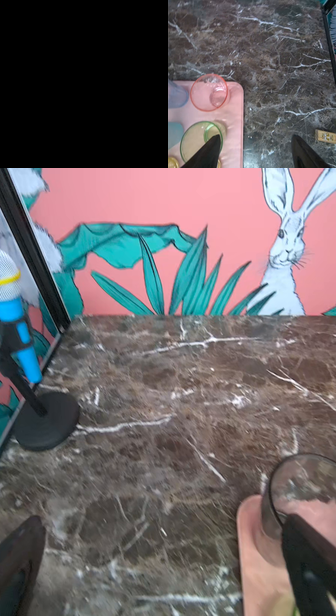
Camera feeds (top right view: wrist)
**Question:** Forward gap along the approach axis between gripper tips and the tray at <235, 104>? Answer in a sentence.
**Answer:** In the gripper's forward direction, the gap from the tips to the tray at <235, 104> measures 0.187 m.

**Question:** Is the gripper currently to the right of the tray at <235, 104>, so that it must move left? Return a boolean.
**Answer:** True

